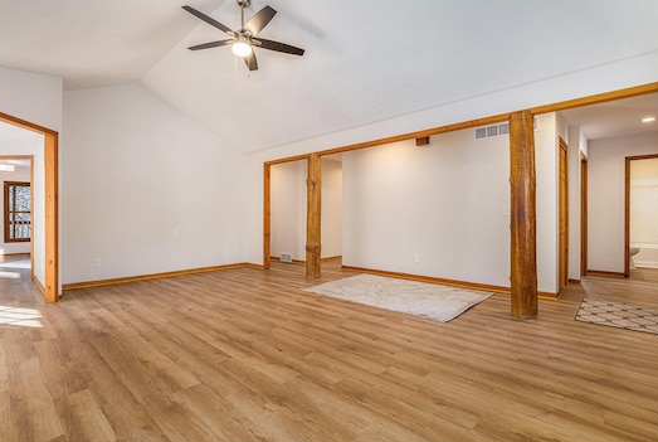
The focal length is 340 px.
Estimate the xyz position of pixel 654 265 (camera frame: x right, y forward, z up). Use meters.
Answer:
(7.18, 7.90, -0.97)

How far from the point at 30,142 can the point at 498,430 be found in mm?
8859

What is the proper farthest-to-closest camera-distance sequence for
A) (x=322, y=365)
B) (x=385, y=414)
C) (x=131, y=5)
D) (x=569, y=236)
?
(x=569, y=236) > (x=131, y=5) > (x=322, y=365) > (x=385, y=414)

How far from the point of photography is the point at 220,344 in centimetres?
303

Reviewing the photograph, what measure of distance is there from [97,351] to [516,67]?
16.0 ft

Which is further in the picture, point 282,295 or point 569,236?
point 569,236

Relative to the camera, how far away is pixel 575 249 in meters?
6.03

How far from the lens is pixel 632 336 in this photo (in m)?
3.35

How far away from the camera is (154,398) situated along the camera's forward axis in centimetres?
212

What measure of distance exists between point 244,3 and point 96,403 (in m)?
3.84

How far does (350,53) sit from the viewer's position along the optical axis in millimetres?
4037

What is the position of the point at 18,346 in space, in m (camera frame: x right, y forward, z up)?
(-2.80, 2.92, -1.13)

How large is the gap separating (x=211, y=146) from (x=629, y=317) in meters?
7.13

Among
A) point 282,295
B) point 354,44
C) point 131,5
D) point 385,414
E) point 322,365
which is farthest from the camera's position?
point 282,295

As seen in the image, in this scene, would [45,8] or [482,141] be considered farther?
[482,141]

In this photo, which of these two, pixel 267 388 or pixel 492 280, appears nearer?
pixel 267 388

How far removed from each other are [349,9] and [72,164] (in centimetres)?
488

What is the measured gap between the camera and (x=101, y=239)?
5.58 meters

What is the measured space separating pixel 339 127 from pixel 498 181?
261cm

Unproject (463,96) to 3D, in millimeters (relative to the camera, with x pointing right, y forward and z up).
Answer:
(1633, 4236, 1524)

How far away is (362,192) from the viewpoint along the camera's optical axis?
6973mm

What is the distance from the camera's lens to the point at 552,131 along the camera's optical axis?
4.78 metres

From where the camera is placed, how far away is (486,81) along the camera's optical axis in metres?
3.93
